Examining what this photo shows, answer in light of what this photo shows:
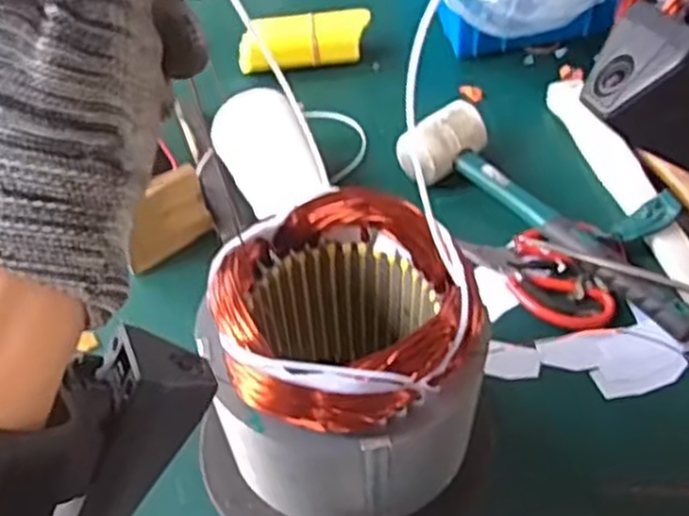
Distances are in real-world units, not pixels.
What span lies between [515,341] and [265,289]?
0.729 feet

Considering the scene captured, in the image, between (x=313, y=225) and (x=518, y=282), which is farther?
(x=518, y=282)

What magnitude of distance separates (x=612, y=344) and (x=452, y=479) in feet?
0.591

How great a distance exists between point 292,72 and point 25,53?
2.114 ft

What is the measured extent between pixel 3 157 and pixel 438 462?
12.90 inches

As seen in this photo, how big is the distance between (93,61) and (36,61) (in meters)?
0.012

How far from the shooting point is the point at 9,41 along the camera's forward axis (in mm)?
166

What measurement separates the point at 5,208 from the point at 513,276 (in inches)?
18.76

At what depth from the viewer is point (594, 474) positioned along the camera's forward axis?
502 millimetres

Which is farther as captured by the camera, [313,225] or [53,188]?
[313,225]

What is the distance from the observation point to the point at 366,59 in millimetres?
816

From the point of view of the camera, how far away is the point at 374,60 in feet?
2.657

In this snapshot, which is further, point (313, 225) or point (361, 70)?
point (361, 70)

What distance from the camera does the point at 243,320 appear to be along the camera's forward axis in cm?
36.8

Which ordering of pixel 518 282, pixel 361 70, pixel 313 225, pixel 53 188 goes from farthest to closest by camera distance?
pixel 361 70, pixel 518 282, pixel 313 225, pixel 53 188

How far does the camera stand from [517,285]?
23.20 inches

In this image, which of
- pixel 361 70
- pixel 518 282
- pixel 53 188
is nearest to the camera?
pixel 53 188

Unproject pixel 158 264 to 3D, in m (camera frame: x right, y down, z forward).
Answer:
(-0.151, 0.010, 0.624)

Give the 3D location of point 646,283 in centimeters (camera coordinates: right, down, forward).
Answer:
(22.3, 2.2, 56.0)

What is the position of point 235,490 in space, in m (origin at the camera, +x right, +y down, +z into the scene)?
(-0.072, 0.155, 0.480)

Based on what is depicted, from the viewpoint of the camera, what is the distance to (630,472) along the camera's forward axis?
502 millimetres

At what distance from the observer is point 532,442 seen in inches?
20.44

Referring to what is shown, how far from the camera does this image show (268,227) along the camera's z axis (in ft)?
1.376
